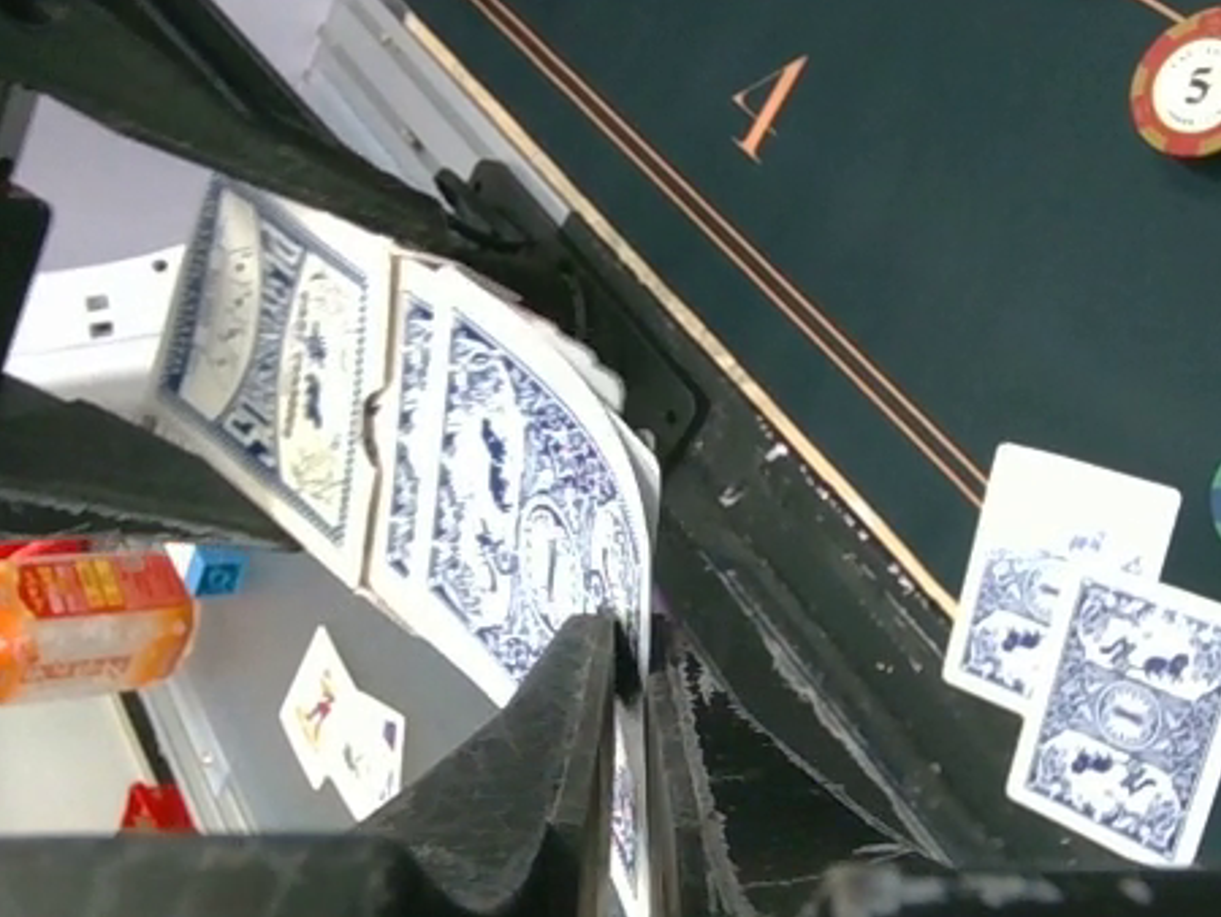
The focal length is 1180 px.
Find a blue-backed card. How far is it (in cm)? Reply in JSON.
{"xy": [1149, 655], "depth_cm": 37.0}
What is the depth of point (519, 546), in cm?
18.2
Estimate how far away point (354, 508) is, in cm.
21.4
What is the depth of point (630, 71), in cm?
52.9
